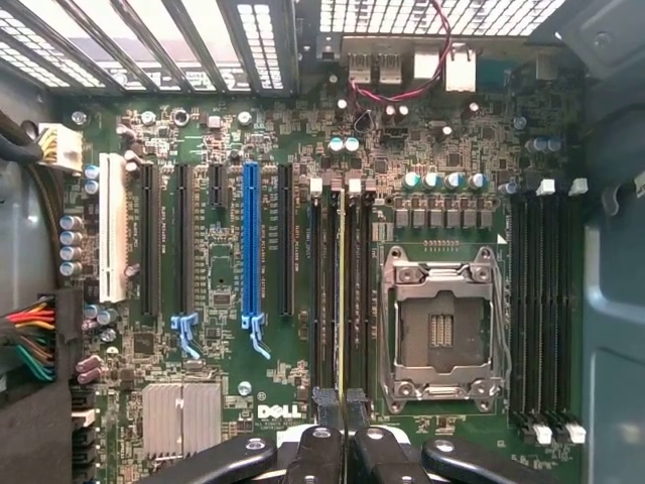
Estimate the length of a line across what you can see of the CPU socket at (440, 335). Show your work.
True size ≈ 8.4 cm
Opposite edges: (440, 262), (440, 399)
Apparent size = 399 - 262 = 137 px
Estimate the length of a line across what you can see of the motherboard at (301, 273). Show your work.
True size ≈ 31.5 cm
Opposite edges: (66, 274), (581, 273)
Apparent size = sqrt((581 - 66)^2 + (274 - 273)^2) = 515 px
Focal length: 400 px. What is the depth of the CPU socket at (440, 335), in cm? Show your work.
Distance from the camera = focal length * true size / apparent size = 400 * 8.4 / 137 = 24.5 cm
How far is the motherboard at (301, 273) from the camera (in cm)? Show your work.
Distance from the camera = focal length * true size / apparent size = 400 * 31.5 / 515 = 24.5 cm
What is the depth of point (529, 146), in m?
0.24
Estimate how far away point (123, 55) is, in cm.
19.2
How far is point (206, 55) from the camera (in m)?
0.19
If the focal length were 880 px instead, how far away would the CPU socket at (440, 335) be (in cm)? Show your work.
Distance from the camera = focal length * true size / apparent size = 880 * 8.4 / 137 = 54.0 cm
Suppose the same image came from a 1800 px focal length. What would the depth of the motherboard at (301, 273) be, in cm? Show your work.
Distance from the camera = focal length * true size / apparent size = 1800 * 31.5 / 515 = 110.1 cm
